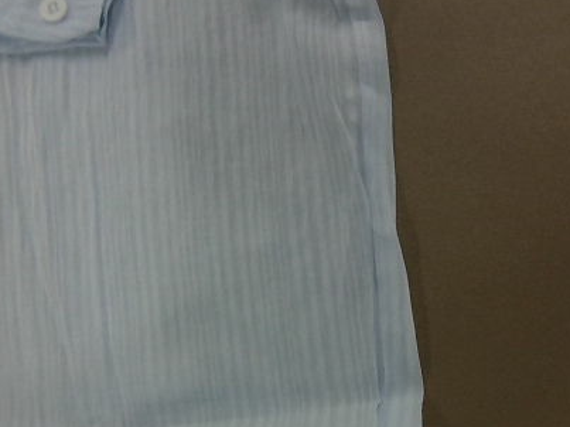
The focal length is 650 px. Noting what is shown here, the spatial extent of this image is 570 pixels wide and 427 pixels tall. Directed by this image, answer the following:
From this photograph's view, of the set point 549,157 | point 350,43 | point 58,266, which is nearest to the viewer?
point 549,157

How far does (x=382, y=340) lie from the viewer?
24.8 centimetres

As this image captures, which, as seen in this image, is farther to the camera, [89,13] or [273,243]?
[89,13]

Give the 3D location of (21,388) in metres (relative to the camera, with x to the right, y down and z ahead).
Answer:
(-0.114, 0.076, 0.288)

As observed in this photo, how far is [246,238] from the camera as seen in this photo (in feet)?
0.88

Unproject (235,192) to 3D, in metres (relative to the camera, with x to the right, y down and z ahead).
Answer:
(-0.020, -0.008, 0.271)

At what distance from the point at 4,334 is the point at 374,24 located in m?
0.21

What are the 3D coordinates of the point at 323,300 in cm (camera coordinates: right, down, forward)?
(1.5, 3.4, 25.6)

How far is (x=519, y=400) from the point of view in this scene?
0.761 feet

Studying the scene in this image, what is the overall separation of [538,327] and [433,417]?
0.170ft

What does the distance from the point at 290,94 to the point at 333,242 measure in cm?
6.3

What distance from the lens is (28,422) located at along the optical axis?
0.935ft

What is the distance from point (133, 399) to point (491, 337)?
0.486 feet

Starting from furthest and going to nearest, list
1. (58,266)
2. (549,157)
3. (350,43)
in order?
(58,266)
(350,43)
(549,157)

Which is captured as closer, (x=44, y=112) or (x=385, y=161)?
(x=385, y=161)

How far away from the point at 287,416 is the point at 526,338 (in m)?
0.10

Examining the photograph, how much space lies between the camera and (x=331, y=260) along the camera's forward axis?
0.26 meters

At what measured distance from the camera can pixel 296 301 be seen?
25.9 cm

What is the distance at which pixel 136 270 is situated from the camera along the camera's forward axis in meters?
0.28

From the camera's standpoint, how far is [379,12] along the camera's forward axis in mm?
263

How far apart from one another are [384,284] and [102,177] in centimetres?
13.0

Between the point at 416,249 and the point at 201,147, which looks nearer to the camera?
the point at 416,249

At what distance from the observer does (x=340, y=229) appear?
257mm
